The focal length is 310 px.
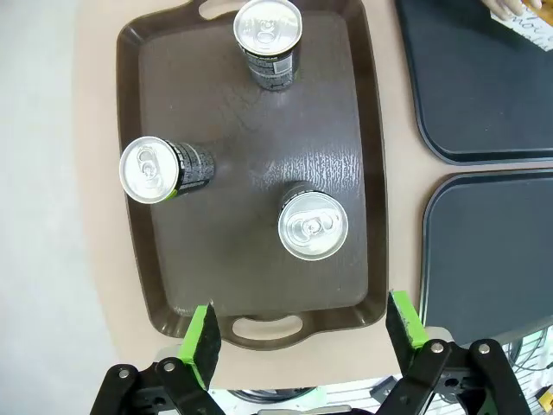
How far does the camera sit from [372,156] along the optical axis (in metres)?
0.325

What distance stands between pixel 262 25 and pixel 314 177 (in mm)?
177

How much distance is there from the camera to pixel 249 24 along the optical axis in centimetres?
19.9

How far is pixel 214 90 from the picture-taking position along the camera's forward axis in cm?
31.9

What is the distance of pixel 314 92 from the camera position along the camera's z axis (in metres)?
0.320

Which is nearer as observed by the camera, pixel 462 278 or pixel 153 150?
pixel 153 150

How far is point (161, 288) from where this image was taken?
366mm

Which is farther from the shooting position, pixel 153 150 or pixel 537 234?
pixel 537 234

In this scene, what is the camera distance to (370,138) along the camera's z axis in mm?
324

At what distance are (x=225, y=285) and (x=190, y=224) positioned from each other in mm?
85

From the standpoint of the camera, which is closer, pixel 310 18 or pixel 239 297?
pixel 310 18

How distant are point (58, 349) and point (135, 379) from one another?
487 millimetres

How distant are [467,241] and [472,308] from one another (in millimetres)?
104

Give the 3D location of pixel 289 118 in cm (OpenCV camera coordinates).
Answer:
(0.7, -11.5, 32.6)

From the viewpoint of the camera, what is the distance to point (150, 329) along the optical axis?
0.385m

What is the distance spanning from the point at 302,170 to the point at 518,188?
302mm

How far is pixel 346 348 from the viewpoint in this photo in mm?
391

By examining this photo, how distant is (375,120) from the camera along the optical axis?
311mm

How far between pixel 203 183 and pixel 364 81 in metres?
0.205

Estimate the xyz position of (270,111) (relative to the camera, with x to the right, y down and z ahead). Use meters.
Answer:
(-0.014, -0.122, 0.324)

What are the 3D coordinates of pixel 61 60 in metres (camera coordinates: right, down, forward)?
(-0.301, -0.222, 0.307)
